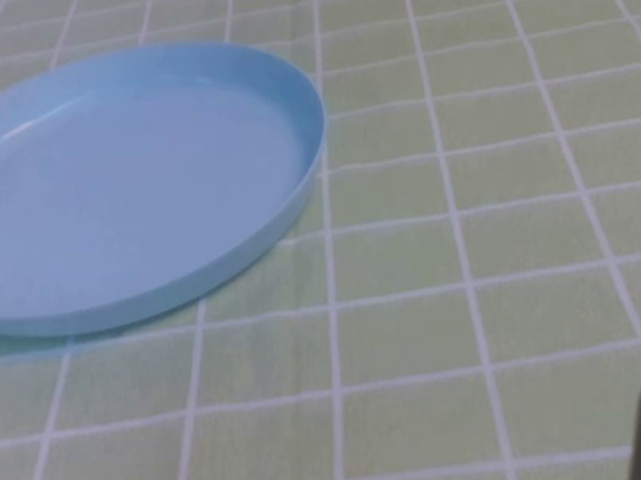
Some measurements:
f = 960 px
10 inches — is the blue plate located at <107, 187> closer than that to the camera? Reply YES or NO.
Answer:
NO
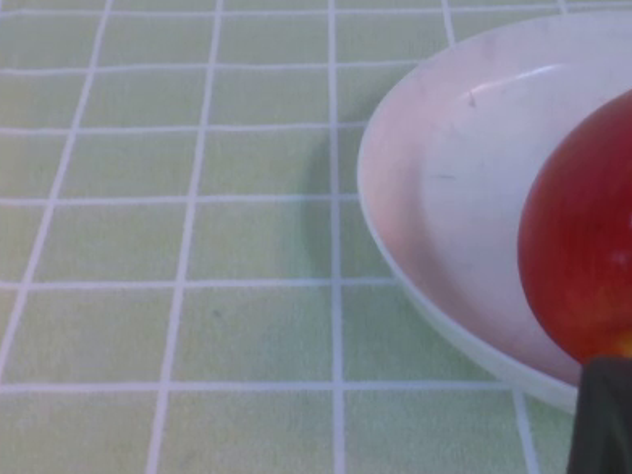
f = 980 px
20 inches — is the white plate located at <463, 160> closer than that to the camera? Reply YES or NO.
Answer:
YES
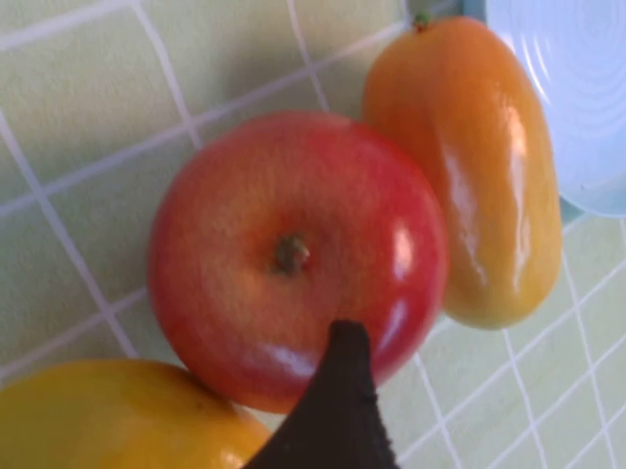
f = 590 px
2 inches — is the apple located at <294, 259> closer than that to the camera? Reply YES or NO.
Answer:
NO
